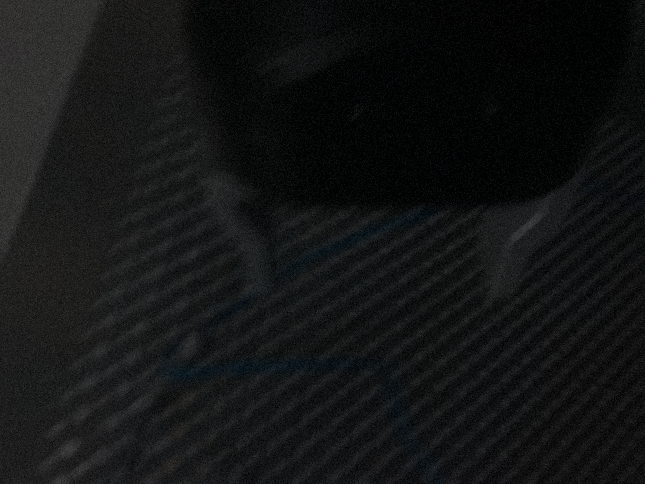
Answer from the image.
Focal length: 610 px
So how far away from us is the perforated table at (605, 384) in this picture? About 20.7 inches.
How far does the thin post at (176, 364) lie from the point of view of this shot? About 15.5 inches.
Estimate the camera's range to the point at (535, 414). About 19.3 inches.
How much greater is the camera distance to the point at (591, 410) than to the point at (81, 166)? About 3.3 inches.
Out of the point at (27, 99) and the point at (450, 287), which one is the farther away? The point at (450, 287).
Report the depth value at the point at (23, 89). About 17.0 inches.
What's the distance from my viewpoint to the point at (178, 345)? About 15.8 inches.
